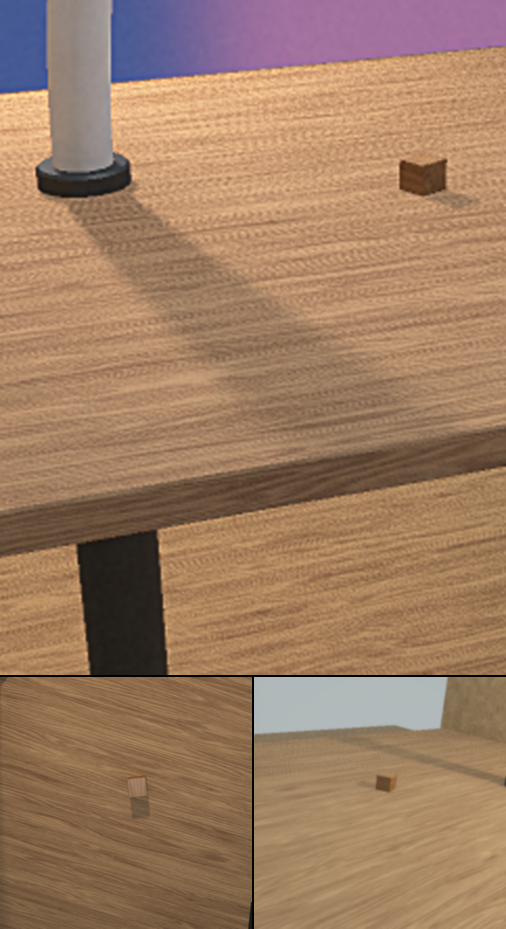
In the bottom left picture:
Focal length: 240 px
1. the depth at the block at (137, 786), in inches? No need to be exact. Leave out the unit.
15
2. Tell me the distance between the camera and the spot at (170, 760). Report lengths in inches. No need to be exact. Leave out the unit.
16
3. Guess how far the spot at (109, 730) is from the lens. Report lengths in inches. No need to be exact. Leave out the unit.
15
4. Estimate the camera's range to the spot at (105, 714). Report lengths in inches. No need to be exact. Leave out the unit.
15
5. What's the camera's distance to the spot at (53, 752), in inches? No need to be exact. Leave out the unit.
16
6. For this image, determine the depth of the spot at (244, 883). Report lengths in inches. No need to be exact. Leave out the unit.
17
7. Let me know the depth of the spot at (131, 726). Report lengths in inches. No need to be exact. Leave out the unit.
15
